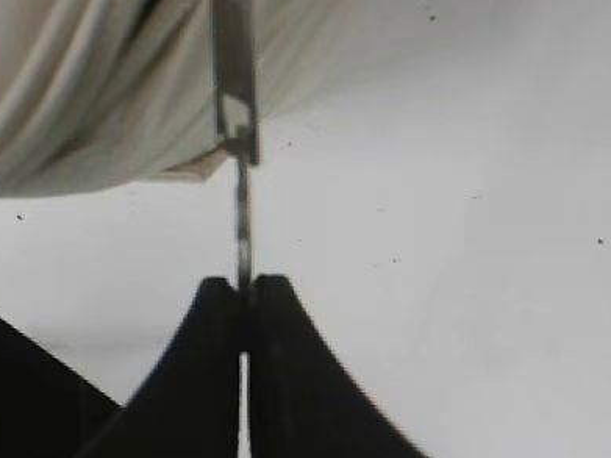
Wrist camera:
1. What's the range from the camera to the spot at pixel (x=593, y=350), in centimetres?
21.9 centimetres.
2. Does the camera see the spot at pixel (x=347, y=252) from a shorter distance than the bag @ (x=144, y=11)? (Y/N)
N.
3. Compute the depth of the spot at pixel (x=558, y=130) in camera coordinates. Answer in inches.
8.2 inches.
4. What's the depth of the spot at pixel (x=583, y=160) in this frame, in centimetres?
20.8 centimetres.
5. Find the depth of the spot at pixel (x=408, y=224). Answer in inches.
8.8 inches.
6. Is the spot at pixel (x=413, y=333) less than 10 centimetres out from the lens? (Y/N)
N.
